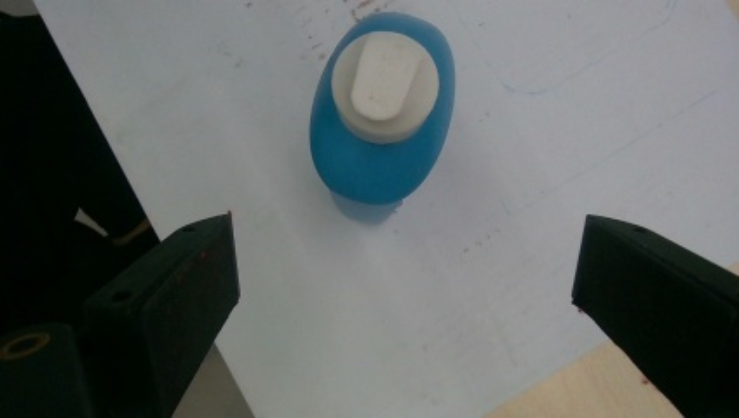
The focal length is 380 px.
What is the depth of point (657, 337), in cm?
7.3
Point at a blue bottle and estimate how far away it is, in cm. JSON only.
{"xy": [384, 101], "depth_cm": 10.6}
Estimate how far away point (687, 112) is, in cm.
31.0
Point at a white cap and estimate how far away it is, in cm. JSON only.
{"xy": [386, 74], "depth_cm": 10.7}
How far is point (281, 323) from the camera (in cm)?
29.7
